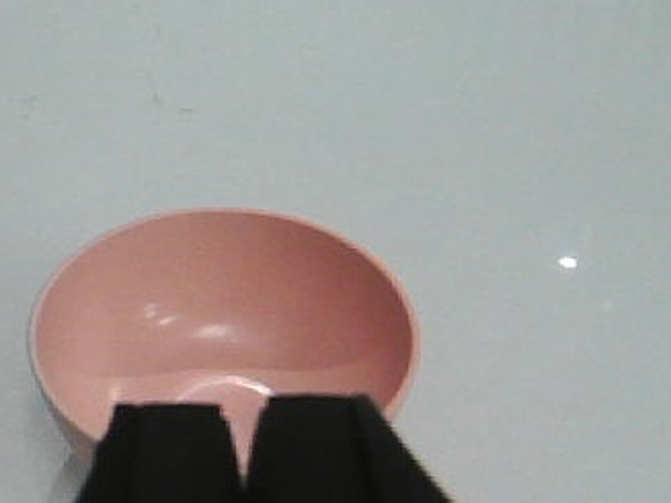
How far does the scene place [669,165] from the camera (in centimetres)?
55.7

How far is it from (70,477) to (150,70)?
30.9cm

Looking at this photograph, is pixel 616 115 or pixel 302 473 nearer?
pixel 302 473

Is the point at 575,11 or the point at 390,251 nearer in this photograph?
the point at 390,251

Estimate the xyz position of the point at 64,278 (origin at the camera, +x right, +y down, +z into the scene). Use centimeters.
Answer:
(-9.9, 1.0, 36.3)

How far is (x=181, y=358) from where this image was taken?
1.299 ft

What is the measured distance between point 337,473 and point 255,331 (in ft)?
1.017

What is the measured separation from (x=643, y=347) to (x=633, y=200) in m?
0.109

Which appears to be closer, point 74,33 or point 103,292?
point 103,292

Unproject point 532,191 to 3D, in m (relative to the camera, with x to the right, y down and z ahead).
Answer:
(0.099, -0.031, 0.529)

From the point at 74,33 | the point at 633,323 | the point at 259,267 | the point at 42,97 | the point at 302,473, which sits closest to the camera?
the point at 302,473

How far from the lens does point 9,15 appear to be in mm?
653

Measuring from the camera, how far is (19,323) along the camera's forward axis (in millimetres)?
423

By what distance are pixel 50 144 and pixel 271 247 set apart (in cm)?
19.0

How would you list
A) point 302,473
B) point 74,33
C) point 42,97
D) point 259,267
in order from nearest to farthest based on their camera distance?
1. point 302,473
2. point 259,267
3. point 42,97
4. point 74,33

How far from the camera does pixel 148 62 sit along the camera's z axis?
2.009 feet

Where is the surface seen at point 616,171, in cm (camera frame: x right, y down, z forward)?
(14.6, -4.2, 55.0)

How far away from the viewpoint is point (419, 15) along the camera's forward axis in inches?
26.96

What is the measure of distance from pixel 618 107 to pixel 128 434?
543 mm

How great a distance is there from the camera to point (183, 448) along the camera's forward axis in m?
0.099

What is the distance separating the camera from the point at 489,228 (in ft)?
1.646

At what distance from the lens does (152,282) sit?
39.4cm

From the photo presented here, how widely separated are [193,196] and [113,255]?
0.128 meters
